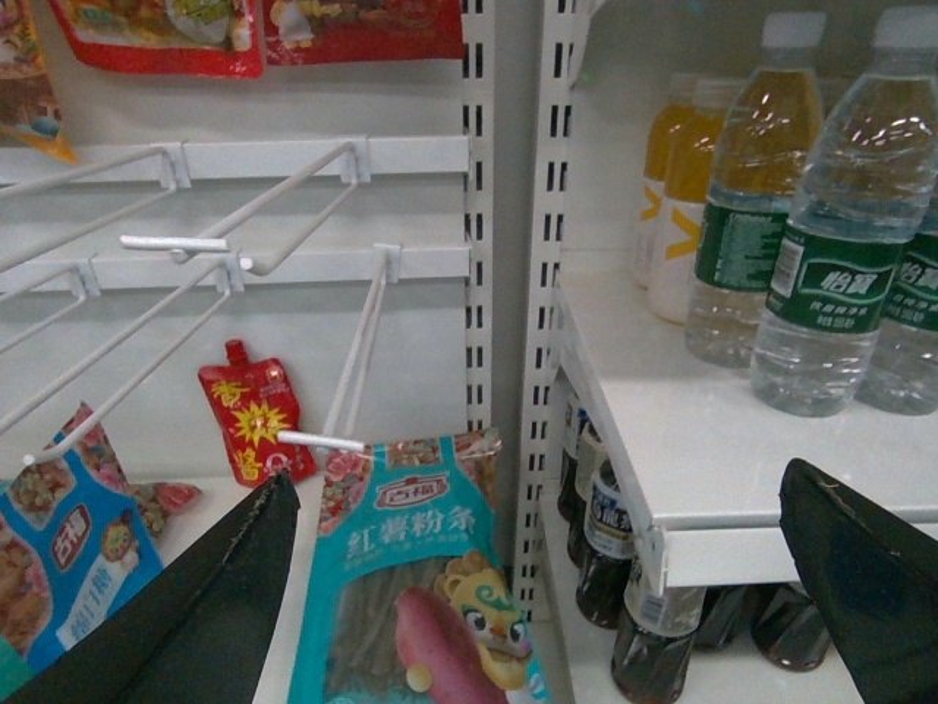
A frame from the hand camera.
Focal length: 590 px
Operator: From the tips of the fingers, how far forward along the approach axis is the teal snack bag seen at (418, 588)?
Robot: 9.9 inches
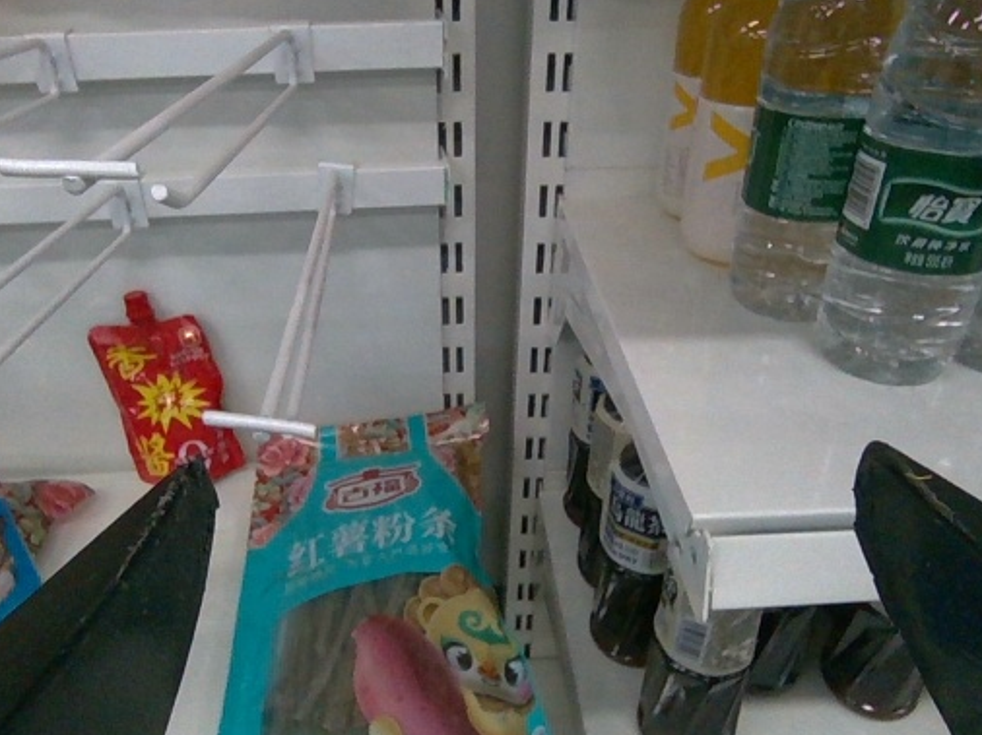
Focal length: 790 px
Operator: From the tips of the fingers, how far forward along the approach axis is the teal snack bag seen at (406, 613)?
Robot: 10.0 inches
